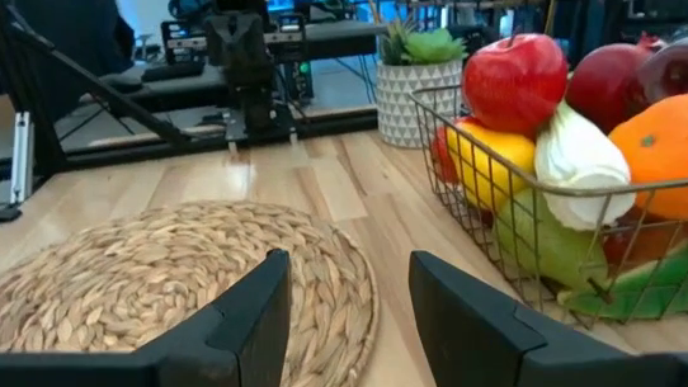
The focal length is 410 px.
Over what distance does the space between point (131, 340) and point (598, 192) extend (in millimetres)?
325

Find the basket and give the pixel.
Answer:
(472,206)

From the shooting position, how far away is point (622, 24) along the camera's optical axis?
3.924m

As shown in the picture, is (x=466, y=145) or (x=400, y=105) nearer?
(x=466, y=145)

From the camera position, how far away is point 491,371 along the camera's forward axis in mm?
71

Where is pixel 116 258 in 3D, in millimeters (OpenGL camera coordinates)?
(-231, -65, -398)

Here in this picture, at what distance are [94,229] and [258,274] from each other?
457 millimetres

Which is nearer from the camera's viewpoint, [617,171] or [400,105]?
[617,171]

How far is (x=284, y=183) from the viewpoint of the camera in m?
0.564

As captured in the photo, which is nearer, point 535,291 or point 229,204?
point 535,291

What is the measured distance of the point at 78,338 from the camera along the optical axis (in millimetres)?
304

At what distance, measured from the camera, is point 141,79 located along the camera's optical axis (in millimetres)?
996

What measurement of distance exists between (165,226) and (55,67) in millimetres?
369

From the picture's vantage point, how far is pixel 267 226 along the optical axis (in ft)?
1.442

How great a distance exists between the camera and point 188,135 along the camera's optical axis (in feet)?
2.288

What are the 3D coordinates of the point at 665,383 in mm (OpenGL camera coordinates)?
(31, -19, -42)

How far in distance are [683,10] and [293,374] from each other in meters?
4.655

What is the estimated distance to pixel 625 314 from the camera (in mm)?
300
